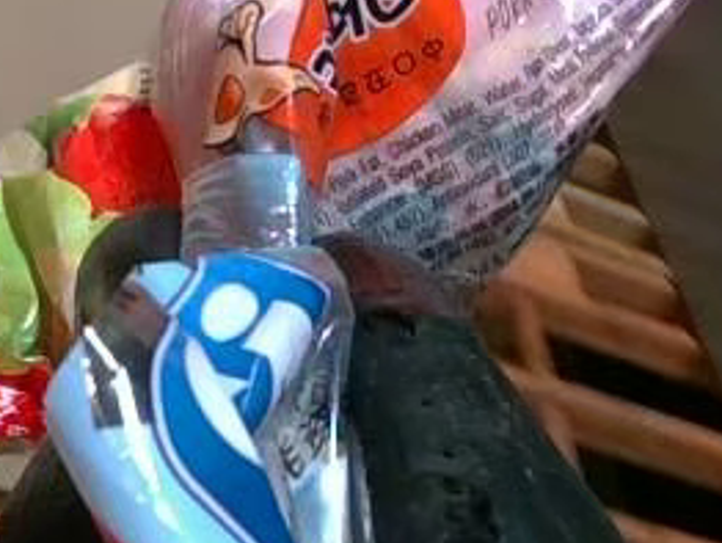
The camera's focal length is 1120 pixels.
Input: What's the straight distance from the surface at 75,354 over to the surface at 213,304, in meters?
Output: 0.009
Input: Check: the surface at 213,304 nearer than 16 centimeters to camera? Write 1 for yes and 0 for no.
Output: 1
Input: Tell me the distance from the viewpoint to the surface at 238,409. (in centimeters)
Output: 6.3
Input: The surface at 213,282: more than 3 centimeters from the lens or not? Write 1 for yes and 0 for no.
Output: 1
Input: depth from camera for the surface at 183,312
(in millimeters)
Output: 64
